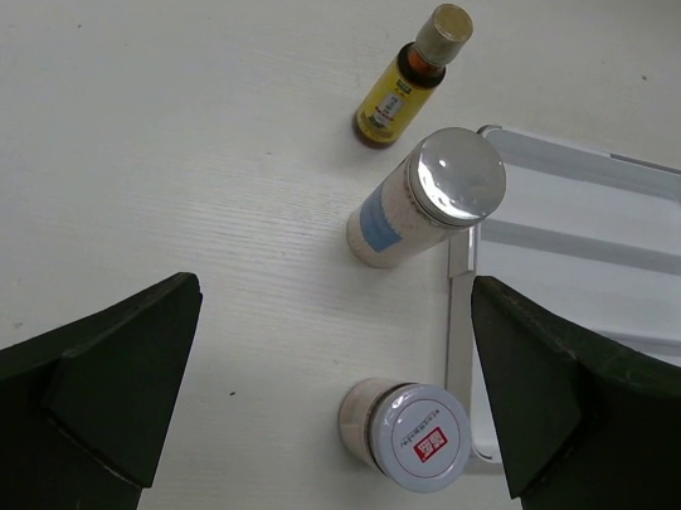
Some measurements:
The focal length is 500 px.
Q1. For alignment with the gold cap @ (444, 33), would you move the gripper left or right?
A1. Right, as far as I can tell.

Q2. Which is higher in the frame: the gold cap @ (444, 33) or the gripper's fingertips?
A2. In the frame, the gold cap @ (444, 33) appears higher than the gripper's fingertips.

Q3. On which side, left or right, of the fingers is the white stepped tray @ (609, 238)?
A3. Right for the white stepped tray @ (609, 238).

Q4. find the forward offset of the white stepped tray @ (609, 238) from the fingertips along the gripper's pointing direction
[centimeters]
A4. 22 cm forward.

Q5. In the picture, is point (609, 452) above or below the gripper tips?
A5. Point (609, 452) appears below the gripper tips in the picture.

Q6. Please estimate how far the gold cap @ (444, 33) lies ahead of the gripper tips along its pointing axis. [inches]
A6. 8 in from the fingertips.

